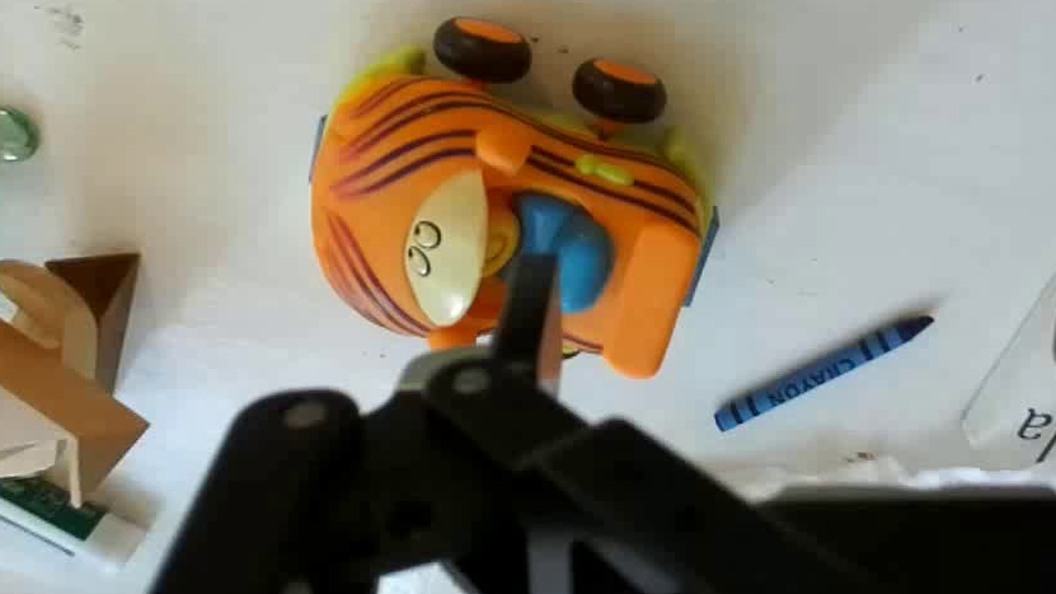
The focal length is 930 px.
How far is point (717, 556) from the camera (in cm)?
7.9
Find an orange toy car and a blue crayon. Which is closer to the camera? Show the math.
Orange toy car: at (461, 182), depth ≈ 24.8 cm
Blue crayon: at (891, 337), depth ≈ 32.4 cm
Comparison: 24.8 < 32.4
Closer: orange toy car
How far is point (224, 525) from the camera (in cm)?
8.9
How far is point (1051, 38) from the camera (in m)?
0.290
